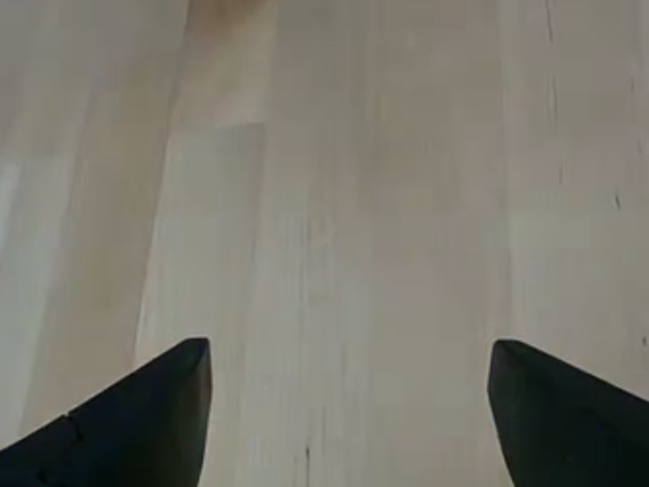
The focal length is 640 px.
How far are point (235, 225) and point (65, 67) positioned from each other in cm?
14.3

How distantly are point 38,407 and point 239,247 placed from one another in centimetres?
10.4

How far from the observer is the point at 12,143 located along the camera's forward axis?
307 mm

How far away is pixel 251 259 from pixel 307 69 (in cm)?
8.8

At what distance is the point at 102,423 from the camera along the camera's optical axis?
7.2cm

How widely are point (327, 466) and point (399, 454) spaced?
2.4 centimetres

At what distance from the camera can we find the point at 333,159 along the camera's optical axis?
0.829 feet

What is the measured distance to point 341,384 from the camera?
217 mm

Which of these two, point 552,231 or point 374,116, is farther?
point 374,116

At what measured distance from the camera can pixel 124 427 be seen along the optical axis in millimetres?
70

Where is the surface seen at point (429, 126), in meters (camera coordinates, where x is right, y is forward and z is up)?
(0.040, 0.247, 0.045)

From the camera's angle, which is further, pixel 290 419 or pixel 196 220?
pixel 196 220

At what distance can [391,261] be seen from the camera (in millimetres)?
230

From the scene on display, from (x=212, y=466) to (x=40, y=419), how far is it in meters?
0.078

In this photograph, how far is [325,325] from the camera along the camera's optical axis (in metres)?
0.227

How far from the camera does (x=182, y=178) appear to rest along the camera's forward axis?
0.269 metres

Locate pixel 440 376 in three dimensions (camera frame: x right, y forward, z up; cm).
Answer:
(3.8, 21.0, -4.4)

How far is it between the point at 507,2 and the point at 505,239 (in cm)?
10.2

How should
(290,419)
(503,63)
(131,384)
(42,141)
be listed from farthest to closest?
(42,141) → (503,63) → (290,419) → (131,384)

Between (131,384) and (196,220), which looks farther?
(196,220)

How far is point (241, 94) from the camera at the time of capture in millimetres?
278

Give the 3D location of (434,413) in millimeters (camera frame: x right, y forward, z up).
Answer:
(35, 206, -55)

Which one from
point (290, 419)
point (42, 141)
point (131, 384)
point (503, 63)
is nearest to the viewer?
point (131, 384)
